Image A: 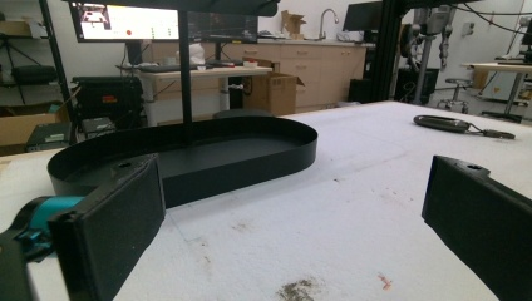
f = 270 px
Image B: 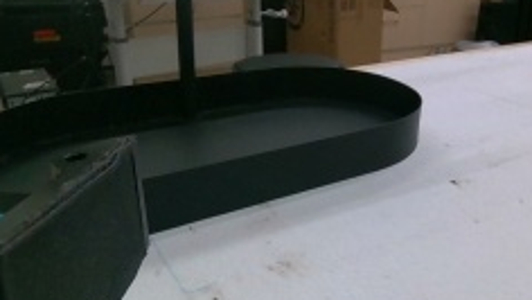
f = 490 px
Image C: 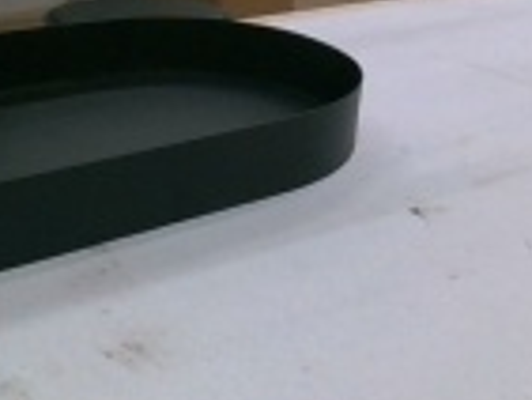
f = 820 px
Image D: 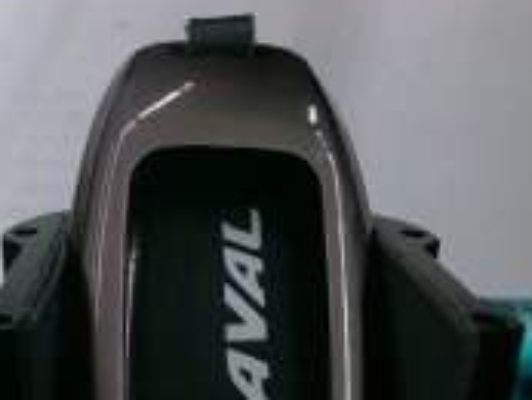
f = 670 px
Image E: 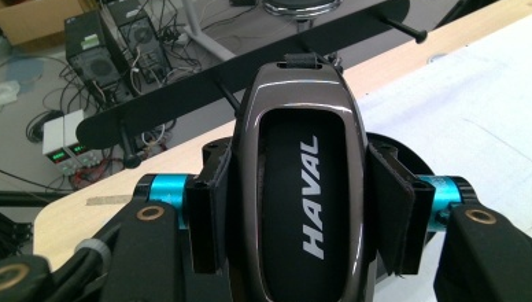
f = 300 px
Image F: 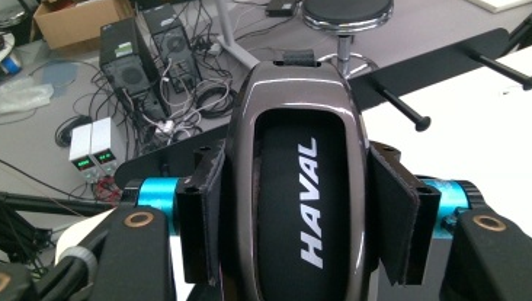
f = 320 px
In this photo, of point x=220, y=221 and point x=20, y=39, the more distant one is point x=20, y=39.
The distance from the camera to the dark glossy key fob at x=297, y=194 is 0.3 feet.
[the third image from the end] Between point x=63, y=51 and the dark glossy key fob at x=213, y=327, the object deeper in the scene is point x=63, y=51.
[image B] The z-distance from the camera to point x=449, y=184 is 0.9 feet.
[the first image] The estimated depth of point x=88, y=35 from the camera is 4.5 feet.
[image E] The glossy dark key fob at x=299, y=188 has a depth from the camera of 0.3 feet.
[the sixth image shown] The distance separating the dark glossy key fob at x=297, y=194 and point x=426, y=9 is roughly 7.5 feet.
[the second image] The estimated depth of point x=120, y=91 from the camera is 1.2 feet.
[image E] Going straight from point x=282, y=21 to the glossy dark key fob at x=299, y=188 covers 6.6 feet.
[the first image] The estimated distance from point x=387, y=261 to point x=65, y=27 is 10.0 feet.
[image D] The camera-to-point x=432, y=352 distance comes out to 0.3 feet.
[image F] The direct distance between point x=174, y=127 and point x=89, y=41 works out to 4.0 feet.
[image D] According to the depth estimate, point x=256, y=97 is 0.3 feet from the camera.
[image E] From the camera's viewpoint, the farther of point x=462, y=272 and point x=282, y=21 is point x=282, y=21.
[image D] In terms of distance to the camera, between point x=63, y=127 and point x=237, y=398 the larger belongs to point x=63, y=127.
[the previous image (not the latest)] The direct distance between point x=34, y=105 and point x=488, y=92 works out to 6.6 feet.
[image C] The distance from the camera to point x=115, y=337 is 0.7 feet.
